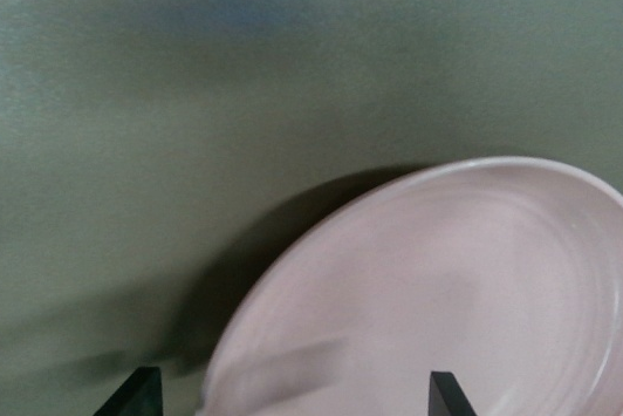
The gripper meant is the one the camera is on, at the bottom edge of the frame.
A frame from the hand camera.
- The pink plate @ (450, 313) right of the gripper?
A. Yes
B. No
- A. Yes
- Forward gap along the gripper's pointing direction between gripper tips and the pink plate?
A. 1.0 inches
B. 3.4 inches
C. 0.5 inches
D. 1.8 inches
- A. 1.0 inches
